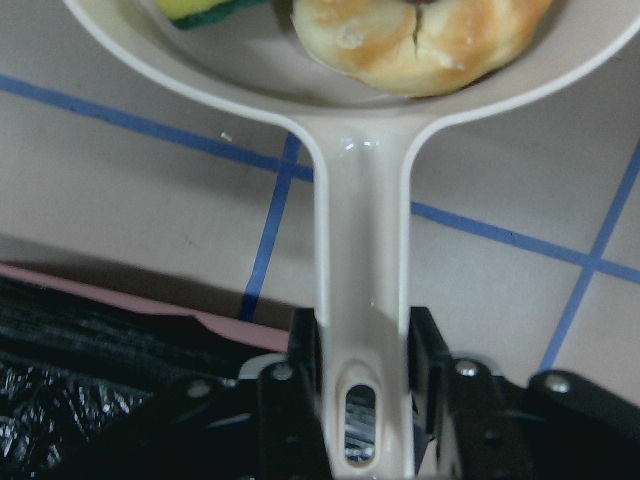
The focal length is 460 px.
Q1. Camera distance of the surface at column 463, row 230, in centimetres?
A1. ~34.9 cm.

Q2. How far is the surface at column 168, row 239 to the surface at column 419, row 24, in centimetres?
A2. ~24.0 cm.

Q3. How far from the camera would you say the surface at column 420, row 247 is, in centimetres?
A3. ~34.7 cm.

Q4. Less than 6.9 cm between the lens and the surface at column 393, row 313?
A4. Nope.

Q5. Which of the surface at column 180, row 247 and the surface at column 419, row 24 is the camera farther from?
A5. The surface at column 180, row 247.

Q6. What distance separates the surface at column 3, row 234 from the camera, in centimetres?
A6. ~33.1 cm.

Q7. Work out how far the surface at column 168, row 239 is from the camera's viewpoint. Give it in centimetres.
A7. ~33.6 cm.

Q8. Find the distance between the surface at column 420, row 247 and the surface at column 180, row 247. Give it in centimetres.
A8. ~17.7 cm.

